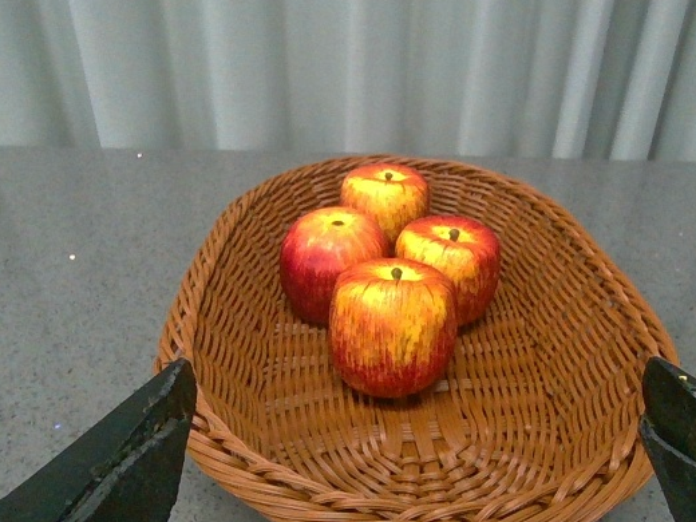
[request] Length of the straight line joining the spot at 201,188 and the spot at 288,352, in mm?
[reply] 306
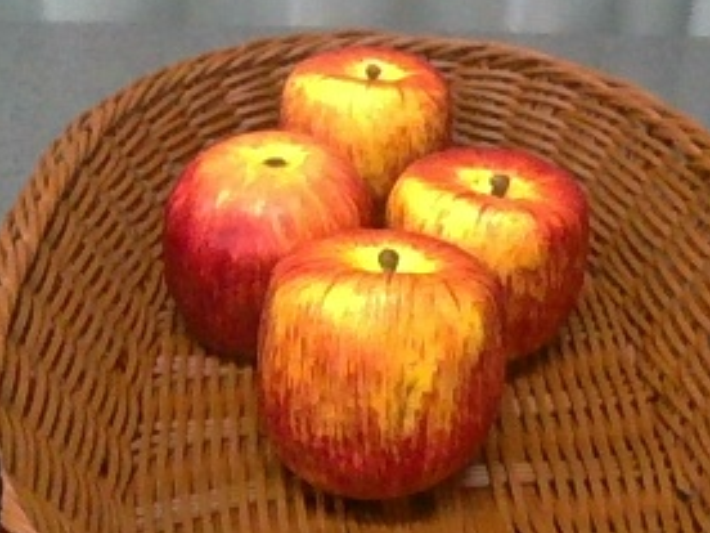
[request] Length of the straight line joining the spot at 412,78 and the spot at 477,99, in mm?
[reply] 59
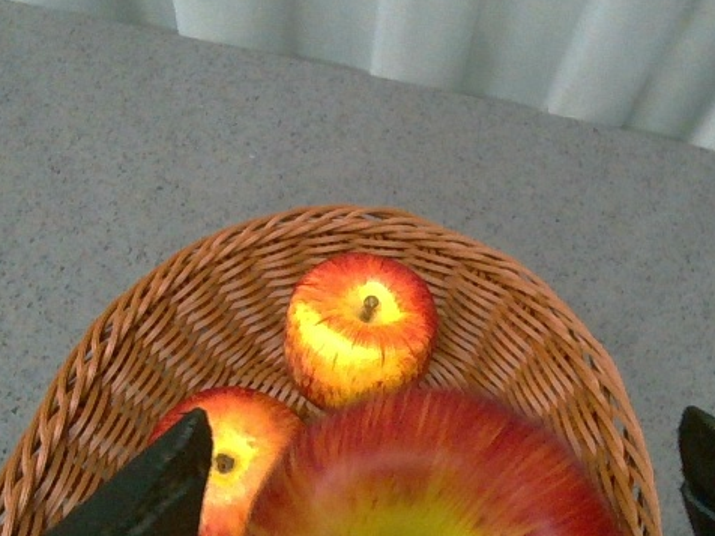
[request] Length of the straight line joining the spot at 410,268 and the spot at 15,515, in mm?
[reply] 193
